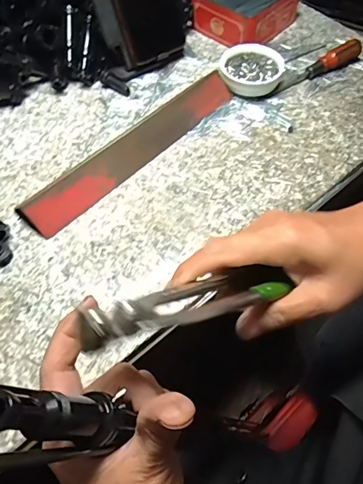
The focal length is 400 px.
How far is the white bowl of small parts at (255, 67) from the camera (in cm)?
46.8
